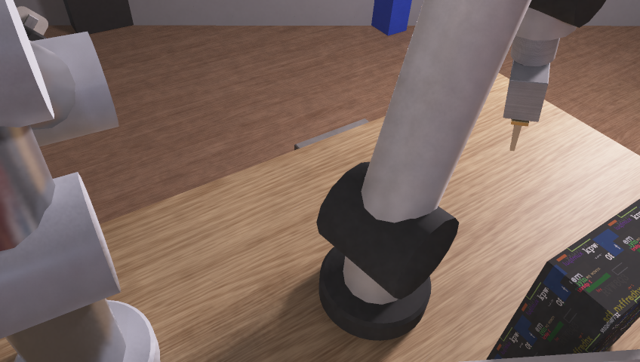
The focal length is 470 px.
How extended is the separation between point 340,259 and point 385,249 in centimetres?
13.9

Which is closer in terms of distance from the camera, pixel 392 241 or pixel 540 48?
pixel 392 241

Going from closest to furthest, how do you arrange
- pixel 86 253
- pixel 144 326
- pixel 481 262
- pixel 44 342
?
pixel 86 253, pixel 44 342, pixel 144 326, pixel 481 262

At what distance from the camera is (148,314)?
1.818ft

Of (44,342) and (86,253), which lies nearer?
(86,253)

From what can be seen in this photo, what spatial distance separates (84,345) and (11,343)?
5.4 cm

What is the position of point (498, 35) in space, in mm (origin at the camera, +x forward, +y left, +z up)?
(357, -134, 109)

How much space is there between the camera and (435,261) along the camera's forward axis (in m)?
0.505

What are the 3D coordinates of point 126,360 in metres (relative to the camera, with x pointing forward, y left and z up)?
(0.477, 0.195, -0.181)

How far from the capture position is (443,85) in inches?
14.90

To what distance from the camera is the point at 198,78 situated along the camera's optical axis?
2617mm

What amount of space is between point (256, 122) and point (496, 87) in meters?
1.548

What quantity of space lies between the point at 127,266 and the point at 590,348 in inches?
20.13

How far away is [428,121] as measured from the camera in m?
0.397

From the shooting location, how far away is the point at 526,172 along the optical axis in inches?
30.46

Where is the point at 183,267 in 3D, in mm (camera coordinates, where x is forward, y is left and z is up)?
(604, 174, -110)

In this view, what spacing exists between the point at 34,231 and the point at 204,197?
0.368m

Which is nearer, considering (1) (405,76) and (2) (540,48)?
(1) (405,76)

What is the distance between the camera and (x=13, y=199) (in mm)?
314

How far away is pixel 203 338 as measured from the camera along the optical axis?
21.07 inches

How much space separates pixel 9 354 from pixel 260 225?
319 millimetres

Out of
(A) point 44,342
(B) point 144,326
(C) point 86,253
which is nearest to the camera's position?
(C) point 86,253

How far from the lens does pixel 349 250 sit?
0.485 metres
